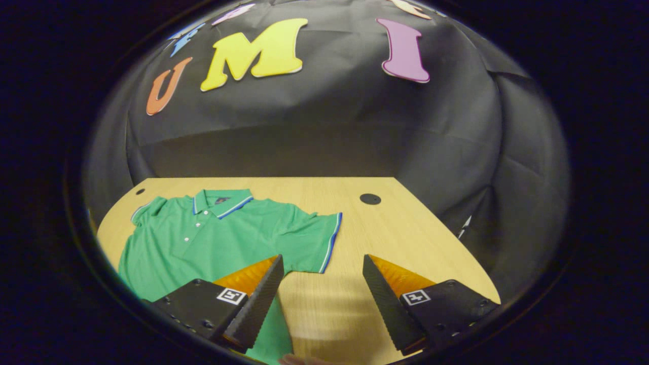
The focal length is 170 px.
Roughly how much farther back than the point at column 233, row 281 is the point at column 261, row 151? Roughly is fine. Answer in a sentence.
It's 364mm farther away.

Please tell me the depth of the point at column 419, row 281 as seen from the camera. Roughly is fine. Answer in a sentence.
It's about 82mm away.

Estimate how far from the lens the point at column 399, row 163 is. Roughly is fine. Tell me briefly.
Maybe 490mm.

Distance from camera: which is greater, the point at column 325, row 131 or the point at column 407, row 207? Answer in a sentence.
The point at column 325, row 131 is more distant.

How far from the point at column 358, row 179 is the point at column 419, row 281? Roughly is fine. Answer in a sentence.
That's roughly 438mm.

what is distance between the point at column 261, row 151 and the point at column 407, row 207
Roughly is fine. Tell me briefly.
approx 438mm

